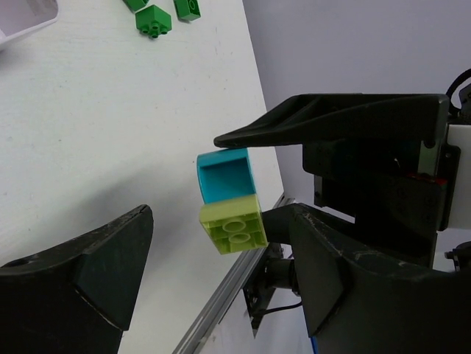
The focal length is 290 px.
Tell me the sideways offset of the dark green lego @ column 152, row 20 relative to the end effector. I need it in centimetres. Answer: left 9.1
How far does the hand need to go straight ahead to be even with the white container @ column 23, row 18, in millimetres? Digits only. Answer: 143
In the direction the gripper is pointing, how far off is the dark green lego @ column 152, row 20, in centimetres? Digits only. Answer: 28.7
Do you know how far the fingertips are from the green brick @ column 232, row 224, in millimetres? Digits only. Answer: 19
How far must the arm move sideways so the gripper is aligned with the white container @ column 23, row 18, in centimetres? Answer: left 14.8
